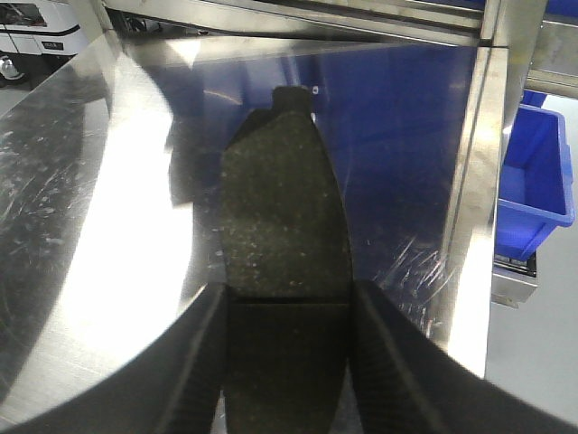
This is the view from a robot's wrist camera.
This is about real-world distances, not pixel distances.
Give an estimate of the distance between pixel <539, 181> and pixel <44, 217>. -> ~96.0 cm
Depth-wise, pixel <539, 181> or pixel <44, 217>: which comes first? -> pixel <44, 217>
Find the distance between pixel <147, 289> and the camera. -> ~35.4 cm
